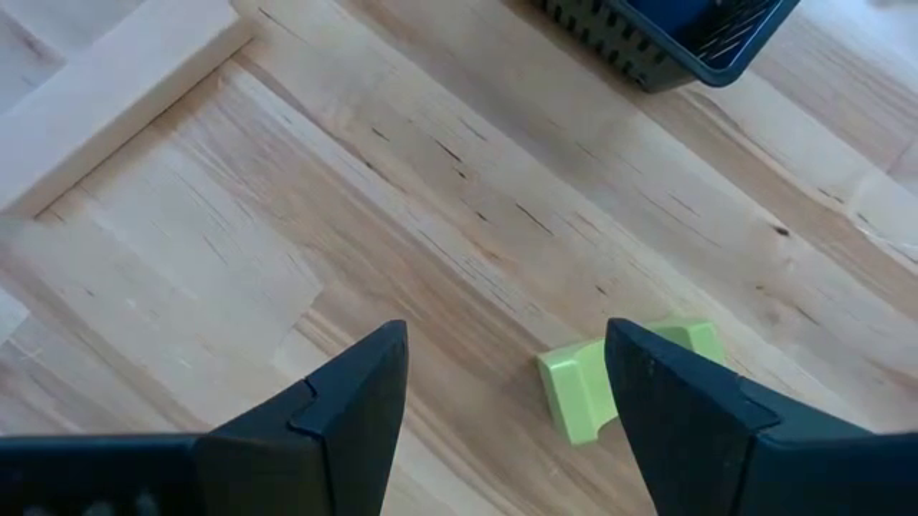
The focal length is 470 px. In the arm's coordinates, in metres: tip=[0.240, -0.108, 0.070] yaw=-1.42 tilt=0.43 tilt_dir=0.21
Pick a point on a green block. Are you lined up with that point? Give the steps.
Green block: at (571, 366)
Going straight down, the gripper lands at: (497, 320)
Gap right in the picture ≈ 0.025 m
Gap up in the picture ≈ -0.015 m
Picture right, in the arm's axes = (cos(yaw), sin(yaw)) = (cos(-1.42), sin(-1.42)) = (0.150, -0.989)
Picture up, in the arm's axes = (-sin(yaw), cos(yaw)) = (0.989, 0.150)
Move = gap right · picture right + gap up · picture up = 0.025 · (0.150, -0.989) + (-0.015) · (0.989, 0.150) = (-0.011, -0.027) m
New position = tip + move = (0.240, -0.108) + (-0.011, -0.027) = (0.229, -0.135) m
Length of the move = √((-0.011)² + (-0.027)²) = 0.029 m
Lined up (within 0.02 m)? 0.029 ≥ 0.02, so no
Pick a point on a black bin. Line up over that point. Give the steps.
Black bin: at (654, 40)
Going straight down, the gripper lands at: (497, 320)
Gap right in the picture ≈ 0.049 m
Gap up in the picture ≈ 0.092 m
Picture right, in the arm's axes = (cos(yaw), sin(yaw)) = (cos(-1.42), sin(-1.42)) = (0.150, -0.989)
Picture up, in the arm's axes = (-sin(yaw), cos(yaw)) = (0.989, 0.150)
Move = gap right · picture right + gap up · picture up = 0.049 · (0.150, -0.989) + 0.092 · (0.989, 0.150) = (0.098, -0.035) m
New position = tip + move = (0.240, -0.108) + (0.098, -0.035) = (0.338, -0.143) m
Length of the move = √(0.098² + (-0.035)²) = 0.104 m
Already lined up (within 0.02 m)? 0.104 ≥ 0.02, so no
